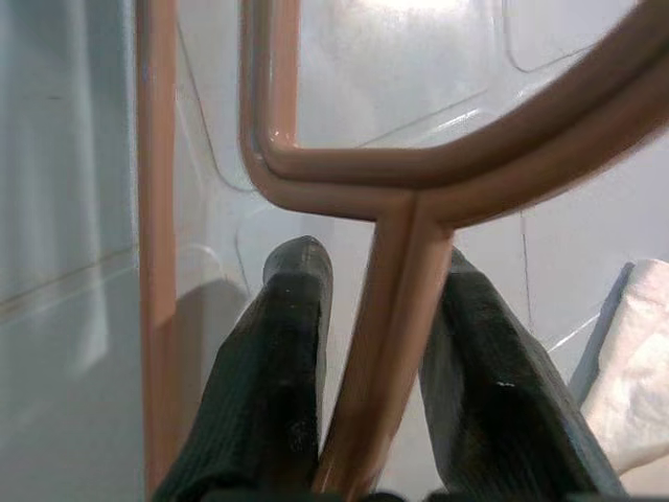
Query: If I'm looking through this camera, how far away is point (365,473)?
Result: 7.0 cm
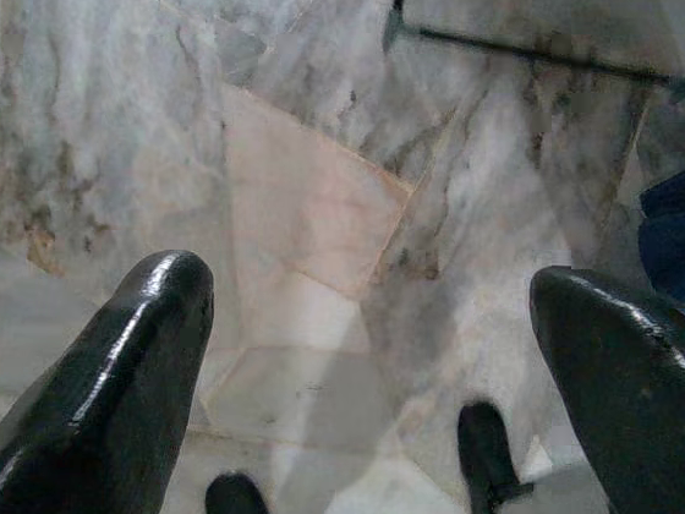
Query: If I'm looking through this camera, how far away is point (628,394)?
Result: 7.4 cm
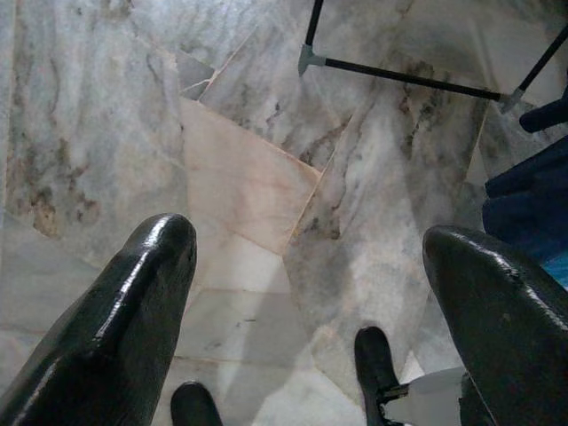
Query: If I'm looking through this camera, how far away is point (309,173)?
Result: 73.7 cm
